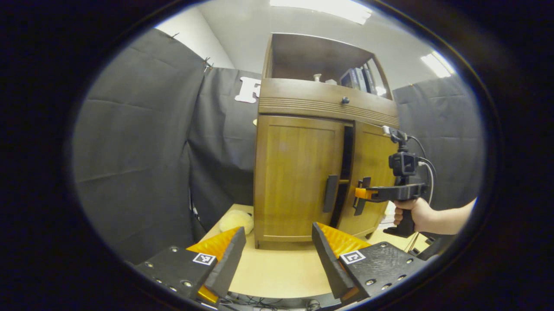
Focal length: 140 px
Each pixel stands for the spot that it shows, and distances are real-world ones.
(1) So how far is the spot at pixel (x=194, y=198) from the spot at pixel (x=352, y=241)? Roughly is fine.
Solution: The distance is about 984 millimetres.
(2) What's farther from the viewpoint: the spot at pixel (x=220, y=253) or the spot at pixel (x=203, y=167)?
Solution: The spot at pixel (x=203, y=167) is further away.
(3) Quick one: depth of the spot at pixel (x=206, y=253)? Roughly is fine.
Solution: Roughly 72 millimetres from the viewpoint.
